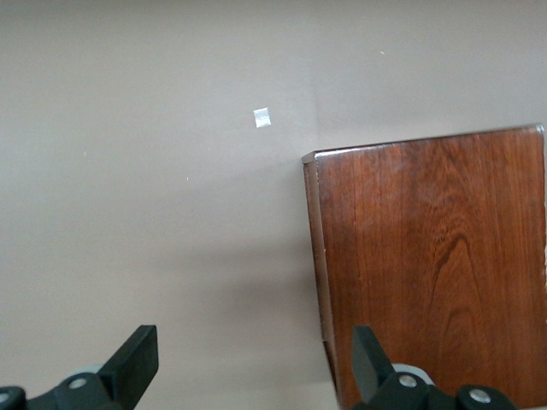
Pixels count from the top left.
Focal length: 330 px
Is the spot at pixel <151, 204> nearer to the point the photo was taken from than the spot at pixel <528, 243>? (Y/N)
N
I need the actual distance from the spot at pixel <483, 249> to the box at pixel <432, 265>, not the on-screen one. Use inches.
2.4
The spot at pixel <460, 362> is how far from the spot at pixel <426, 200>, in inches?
8.0
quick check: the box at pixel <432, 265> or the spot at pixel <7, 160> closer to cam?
box at pixel <432, 265>
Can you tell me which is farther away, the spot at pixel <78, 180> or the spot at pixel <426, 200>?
spot at pixel <78, 180>
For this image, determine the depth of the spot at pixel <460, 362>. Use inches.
15.5
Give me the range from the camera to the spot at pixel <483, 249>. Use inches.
14.9
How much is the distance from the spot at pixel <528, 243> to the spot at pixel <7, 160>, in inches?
31.1
